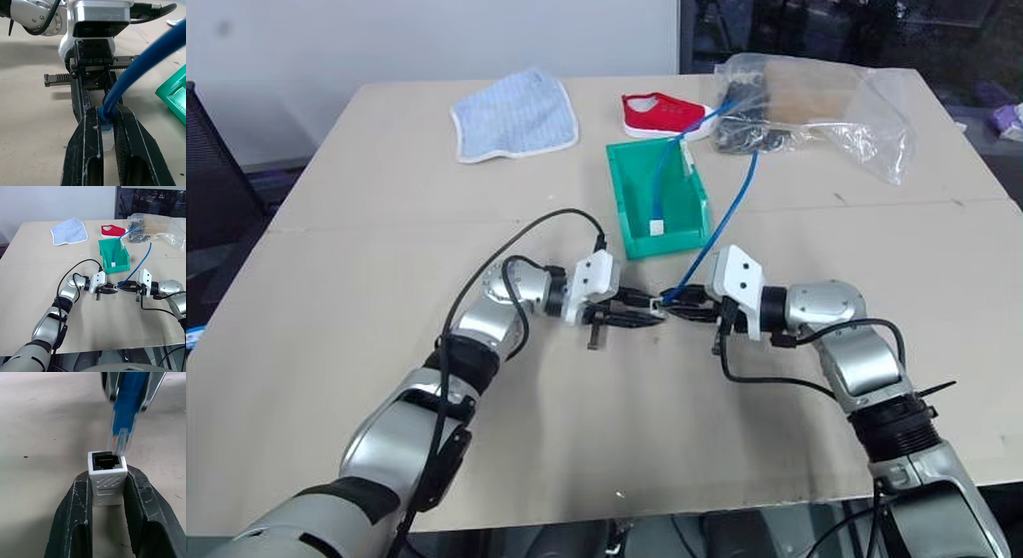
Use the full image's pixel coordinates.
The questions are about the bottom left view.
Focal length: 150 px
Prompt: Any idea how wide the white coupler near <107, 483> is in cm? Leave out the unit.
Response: 1.9

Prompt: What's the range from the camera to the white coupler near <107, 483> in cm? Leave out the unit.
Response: 8.3

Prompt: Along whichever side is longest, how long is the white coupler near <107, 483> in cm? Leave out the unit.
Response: 3.4

